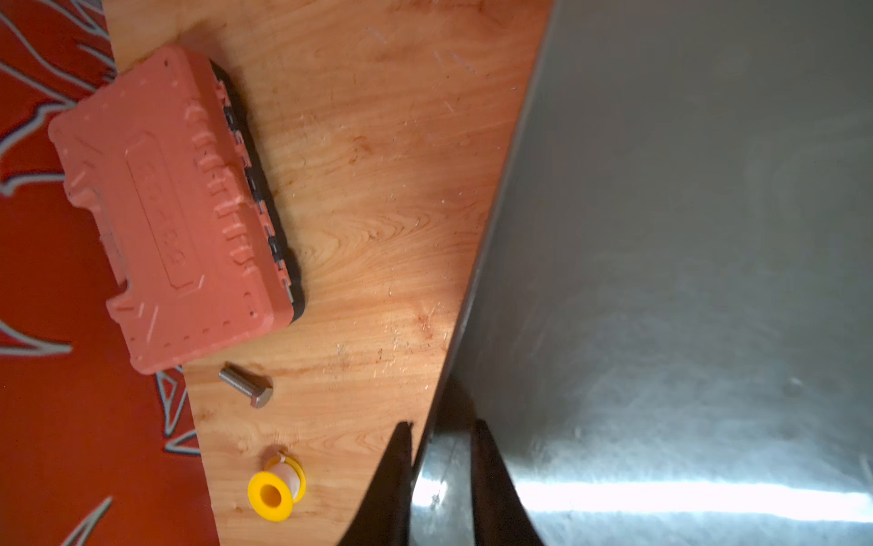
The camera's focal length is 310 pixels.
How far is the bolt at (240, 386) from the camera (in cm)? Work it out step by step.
True size ≈ 6.4 cm
Opposite edges: (219, 375), (268, 400)
Size in the image = √((268 - 219)² + (400 - 375)²) = 55 px
Depth = focal length · true size / size in the image = 310 · 6.4 / 55 = 36.1 cm
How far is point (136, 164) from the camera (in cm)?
29.0
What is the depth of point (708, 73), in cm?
8.1
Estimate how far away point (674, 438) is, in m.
0.086
